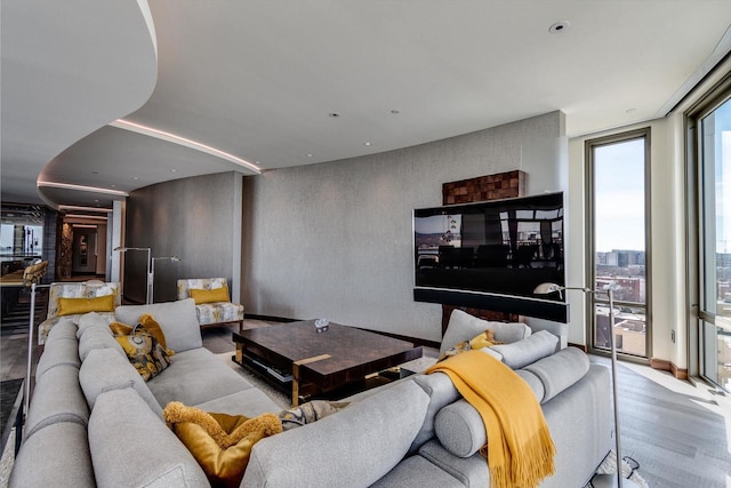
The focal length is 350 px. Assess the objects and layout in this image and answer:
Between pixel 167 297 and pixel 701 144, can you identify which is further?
pixel 167 297

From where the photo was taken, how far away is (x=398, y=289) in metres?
5.02

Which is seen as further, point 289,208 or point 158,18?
point 289,208

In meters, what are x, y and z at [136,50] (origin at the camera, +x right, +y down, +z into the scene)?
(-1.35, -1.14, 2.06)

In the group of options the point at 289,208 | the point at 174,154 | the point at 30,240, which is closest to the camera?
the point at 174,154

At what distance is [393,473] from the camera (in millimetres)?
1119

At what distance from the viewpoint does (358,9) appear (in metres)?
2.15

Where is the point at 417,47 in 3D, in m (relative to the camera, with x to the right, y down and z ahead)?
(0.38, -1.44, 2.55)

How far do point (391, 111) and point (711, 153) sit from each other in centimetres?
304

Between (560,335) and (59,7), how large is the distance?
449 centimetres

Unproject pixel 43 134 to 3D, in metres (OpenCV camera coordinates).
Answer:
(-3.07, -1.05, 3.33)

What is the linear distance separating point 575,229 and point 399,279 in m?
2.37

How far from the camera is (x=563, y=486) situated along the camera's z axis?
1600 mm

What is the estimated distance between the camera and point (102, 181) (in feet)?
24.0

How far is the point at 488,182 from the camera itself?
4043 mm

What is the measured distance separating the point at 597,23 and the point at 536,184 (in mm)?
1738

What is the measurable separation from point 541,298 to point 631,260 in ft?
5.25

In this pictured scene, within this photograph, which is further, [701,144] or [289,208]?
[289,208]

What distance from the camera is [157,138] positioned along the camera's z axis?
4.41 m

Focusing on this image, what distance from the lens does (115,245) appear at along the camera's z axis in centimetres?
960

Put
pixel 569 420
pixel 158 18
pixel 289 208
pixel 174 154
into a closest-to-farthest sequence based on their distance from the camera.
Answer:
pixel 569 420
pixel 158 18
pixel 174 154
pixel 289 208

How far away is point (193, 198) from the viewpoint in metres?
6.82

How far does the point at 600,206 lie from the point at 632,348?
173cm
